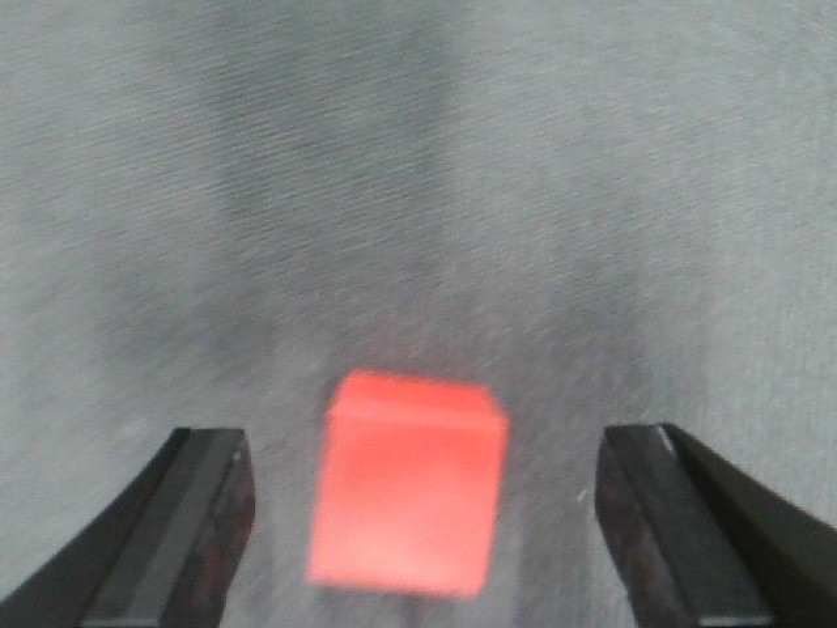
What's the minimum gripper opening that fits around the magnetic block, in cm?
Roughly 3.6 centimeters.
